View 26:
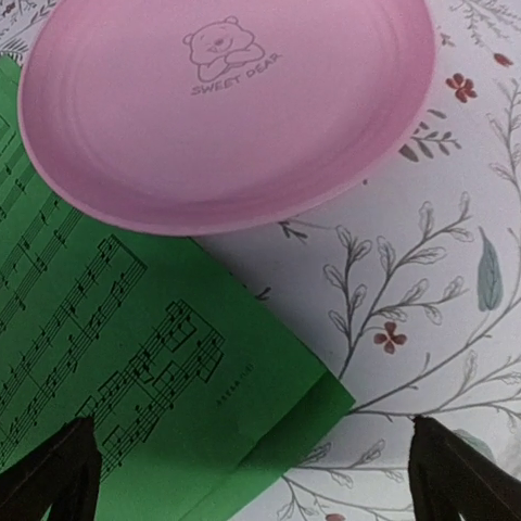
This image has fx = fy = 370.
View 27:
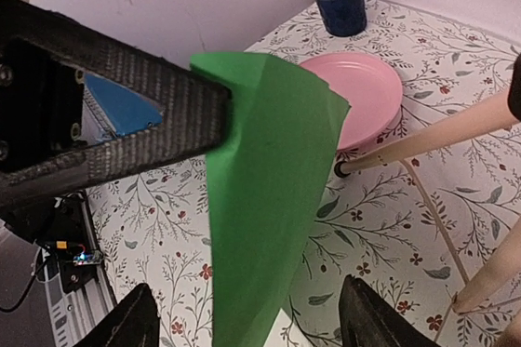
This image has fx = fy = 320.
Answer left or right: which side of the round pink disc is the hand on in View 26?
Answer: right
